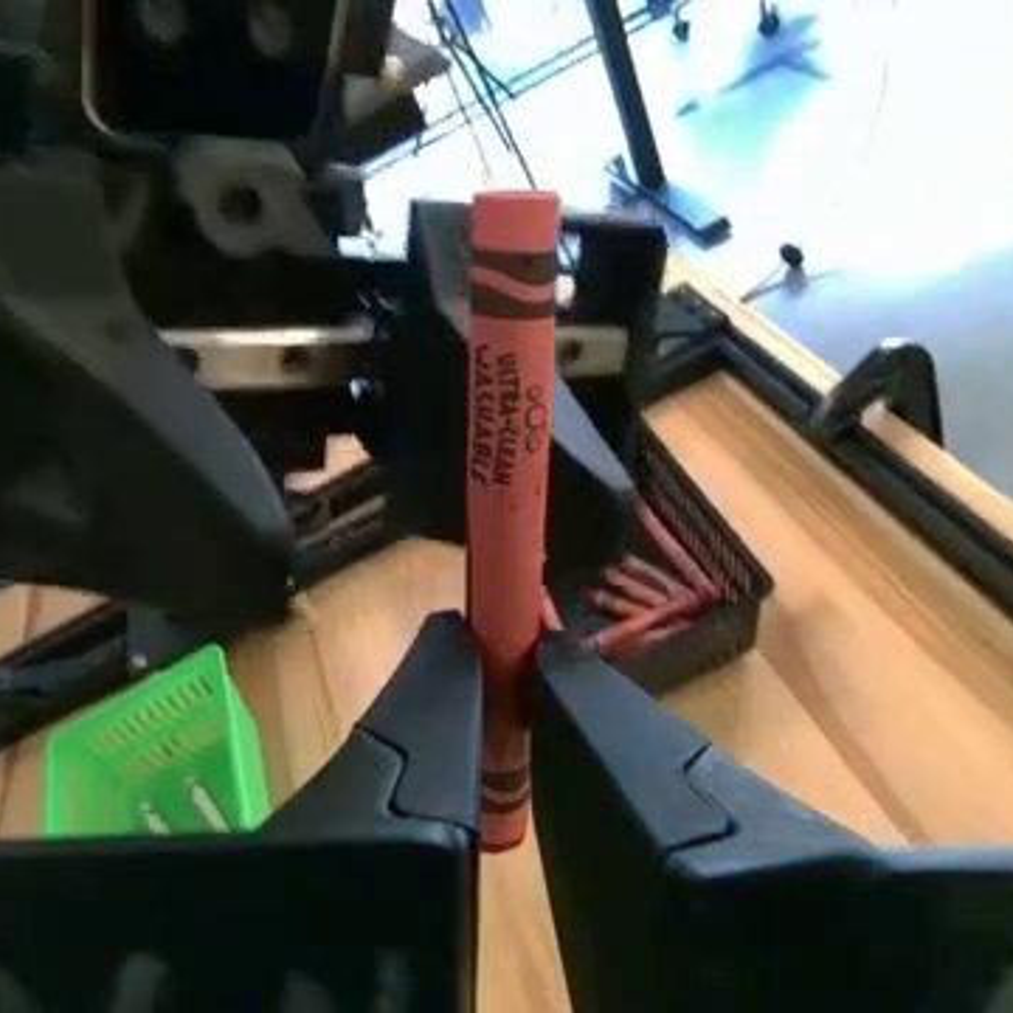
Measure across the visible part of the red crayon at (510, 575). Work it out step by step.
Physical size ≈ 7.1 cm
Edges: (508, 848), (513, 190)
Size in pixels = √((513 - 508)² + (848 - 190)²) = 658 px
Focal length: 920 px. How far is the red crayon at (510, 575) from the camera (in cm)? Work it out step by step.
Depth = focal length × physical size / size in pixels = 920 × 7.1 / 658 = 9.9 cm
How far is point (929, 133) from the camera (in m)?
2.290
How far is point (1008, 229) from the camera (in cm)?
192.9
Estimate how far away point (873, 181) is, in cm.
224.3
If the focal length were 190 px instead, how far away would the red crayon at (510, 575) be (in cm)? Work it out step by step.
Depth = focal length × physical size / size in pixels = 190 × 7.1 / 658 = 2.1 cm
